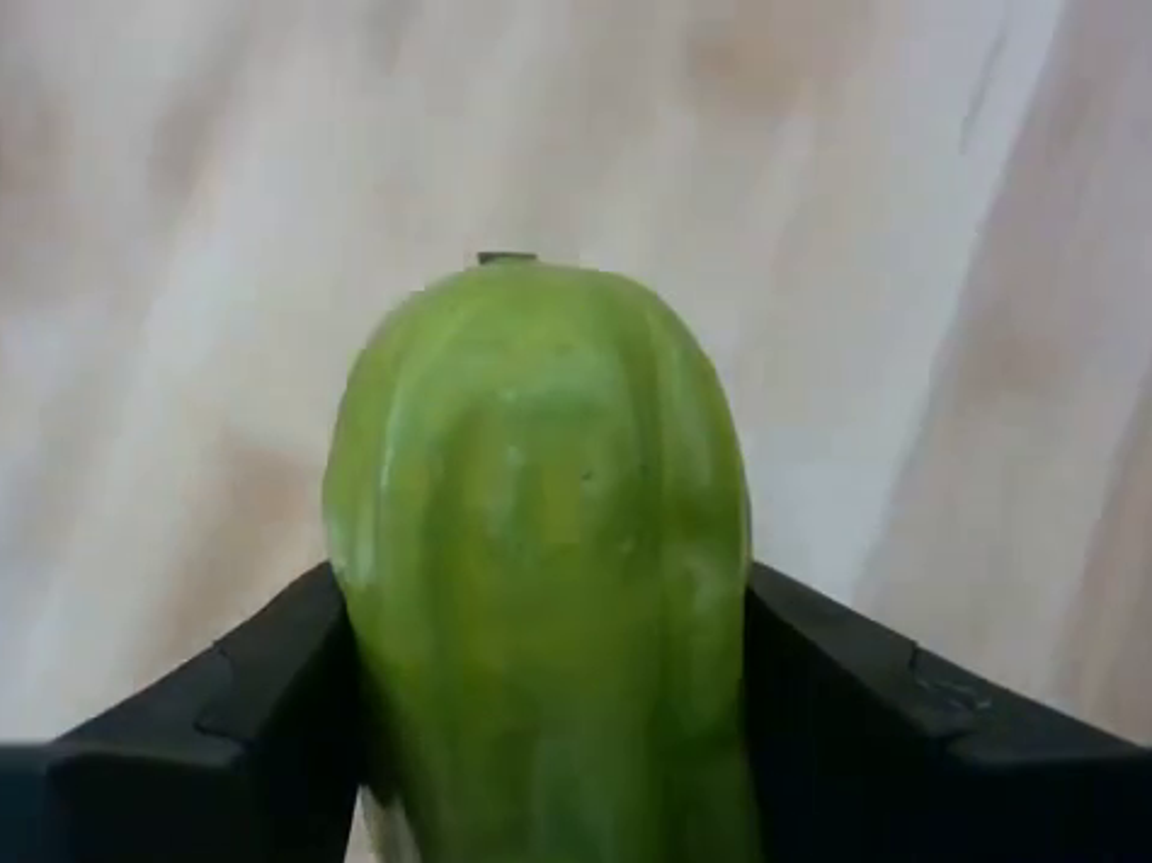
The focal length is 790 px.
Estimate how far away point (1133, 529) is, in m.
0.179
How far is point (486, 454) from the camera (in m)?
0.075
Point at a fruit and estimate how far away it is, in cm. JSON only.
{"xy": [537, 498], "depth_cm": 7.4}
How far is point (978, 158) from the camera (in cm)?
20.0
